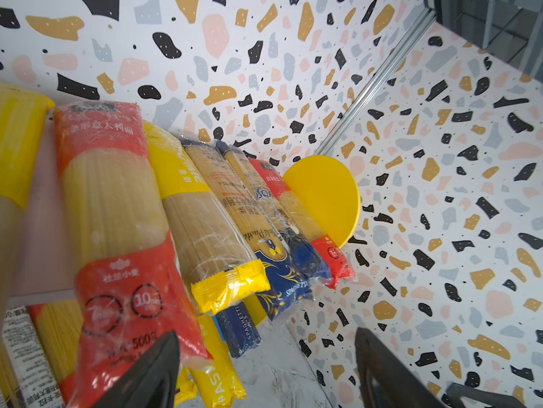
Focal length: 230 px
Would you say the yellow pack at (220, 386) is left or right of the gripper? Reply in plain English.
Hmm, left.
How much farther forward along the gripper's pointing direction is the yellow pack at (220, 386) than the fingertips? Reply in plain English.
16.8 cm ahead.
in gripper-cam coordinates, is the yellow pack at (220, 386) an up move or a down move? Reply in plain English.
Down from the camera's view.
